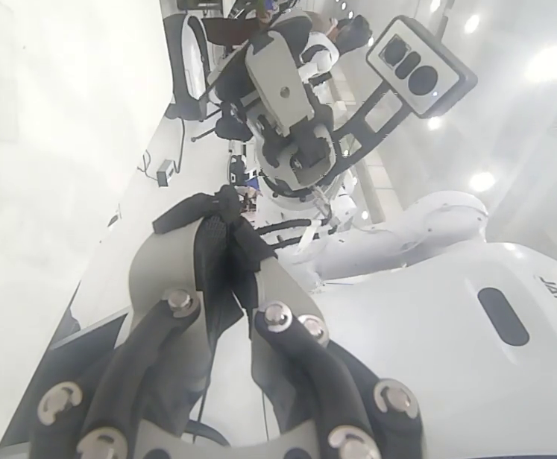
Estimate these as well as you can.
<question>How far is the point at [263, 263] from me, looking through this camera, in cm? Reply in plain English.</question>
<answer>It's about 11.0 cm away.</answer>
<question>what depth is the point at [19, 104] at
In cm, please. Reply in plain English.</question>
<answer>Estimated at 26.7 cm.</answer>
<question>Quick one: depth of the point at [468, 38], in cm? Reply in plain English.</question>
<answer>About 506.5 cm.</answer>
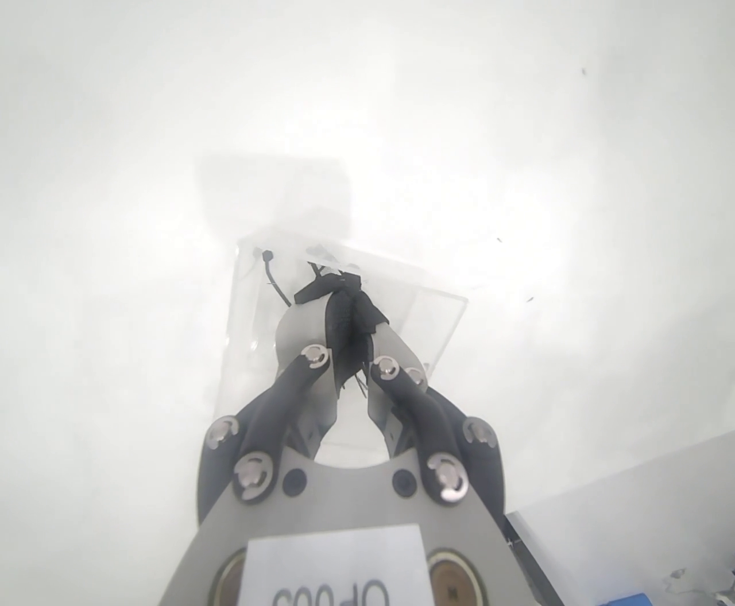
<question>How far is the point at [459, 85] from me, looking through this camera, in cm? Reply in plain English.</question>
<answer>It's about 11.3 cm away.</answer>
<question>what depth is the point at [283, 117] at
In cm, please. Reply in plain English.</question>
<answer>Estimated at 11.0 cm.</answer>
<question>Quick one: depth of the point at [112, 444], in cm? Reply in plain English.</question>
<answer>About 16.7 cm.</answer>
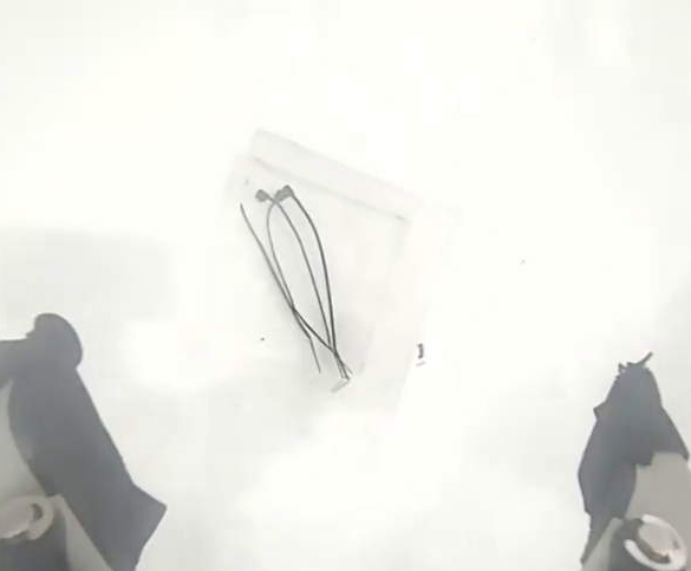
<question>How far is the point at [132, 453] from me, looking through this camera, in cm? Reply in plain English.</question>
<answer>It's about 23.3 cm away.</answer>
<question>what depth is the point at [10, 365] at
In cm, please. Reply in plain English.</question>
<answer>Estimated at 9.9 cm.</answer>
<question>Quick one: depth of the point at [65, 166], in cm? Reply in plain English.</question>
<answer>About 22.1 cm.</answer>
